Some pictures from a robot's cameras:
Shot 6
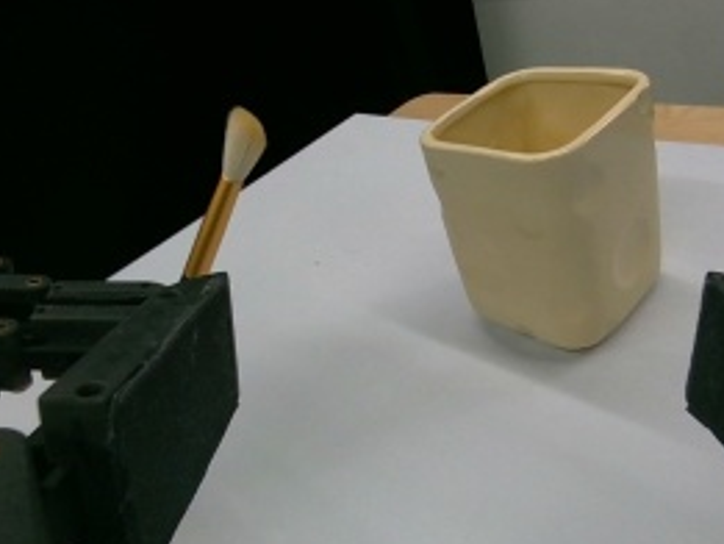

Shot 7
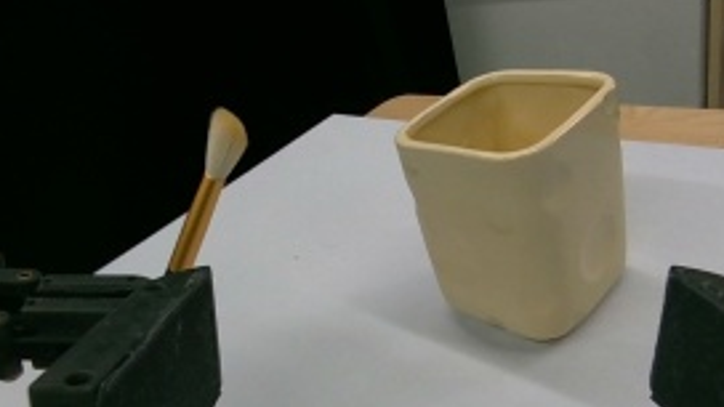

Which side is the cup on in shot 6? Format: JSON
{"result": "right"}
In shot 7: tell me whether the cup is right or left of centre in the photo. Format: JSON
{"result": "right"}
